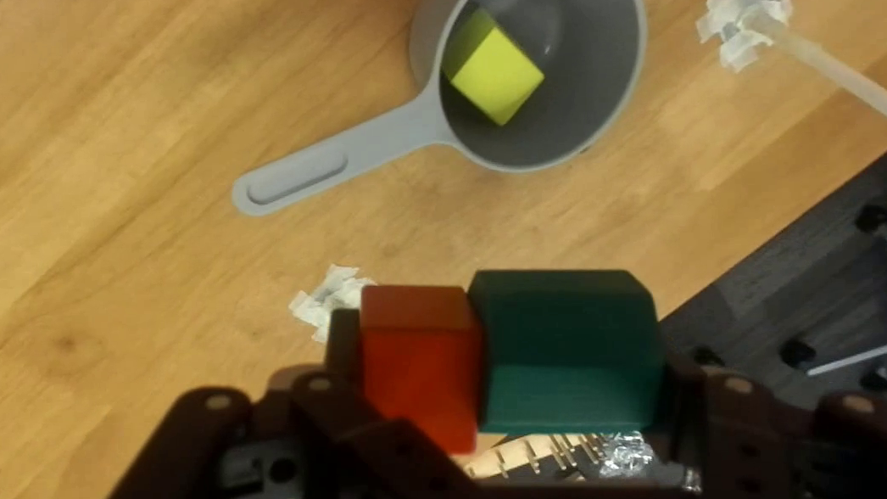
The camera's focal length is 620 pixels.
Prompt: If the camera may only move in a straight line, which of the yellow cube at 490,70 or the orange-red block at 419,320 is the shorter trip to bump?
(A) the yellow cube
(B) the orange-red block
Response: B

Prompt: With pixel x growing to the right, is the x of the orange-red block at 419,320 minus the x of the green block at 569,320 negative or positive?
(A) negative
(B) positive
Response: A

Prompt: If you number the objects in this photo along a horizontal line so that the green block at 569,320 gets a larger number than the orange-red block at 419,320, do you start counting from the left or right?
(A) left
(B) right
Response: A

